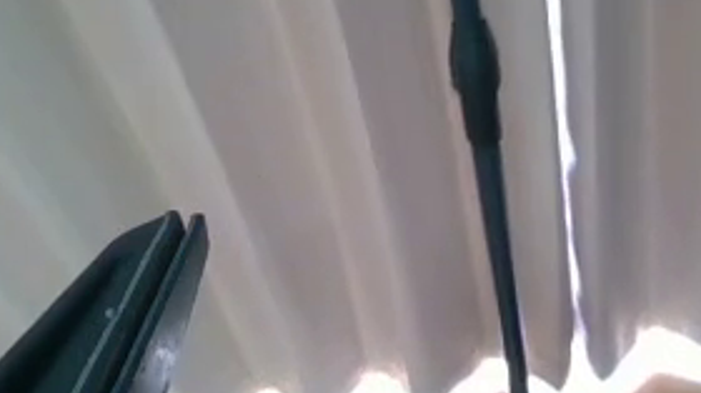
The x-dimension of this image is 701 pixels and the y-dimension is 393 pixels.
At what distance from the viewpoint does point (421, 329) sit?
1.04 meters

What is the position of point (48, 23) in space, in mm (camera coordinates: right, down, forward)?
(-266, -153, 774)

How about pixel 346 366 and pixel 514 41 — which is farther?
pixel 346 366

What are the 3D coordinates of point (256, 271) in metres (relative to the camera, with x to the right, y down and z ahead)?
(-0.109, 0.089, 0.981)

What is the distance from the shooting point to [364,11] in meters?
0.75

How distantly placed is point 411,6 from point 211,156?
26.2cm

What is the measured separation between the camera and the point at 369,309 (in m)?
1.03

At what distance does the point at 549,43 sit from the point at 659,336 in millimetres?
521

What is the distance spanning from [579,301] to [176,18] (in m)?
0.59

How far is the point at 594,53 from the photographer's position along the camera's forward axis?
30.90 inches

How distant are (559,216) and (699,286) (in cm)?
24.2

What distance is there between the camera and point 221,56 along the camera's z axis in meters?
0.79

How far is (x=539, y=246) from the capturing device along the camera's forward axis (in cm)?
95.5

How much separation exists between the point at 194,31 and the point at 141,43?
5.2 cm

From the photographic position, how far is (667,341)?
1.10 m

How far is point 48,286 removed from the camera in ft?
3.22

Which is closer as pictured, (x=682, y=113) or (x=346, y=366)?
(x=682, y=113)

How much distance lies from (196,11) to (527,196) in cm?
40.0

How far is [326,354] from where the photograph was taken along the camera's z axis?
1084mm

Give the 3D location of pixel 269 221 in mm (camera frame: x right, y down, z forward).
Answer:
(-88, 28, 925)
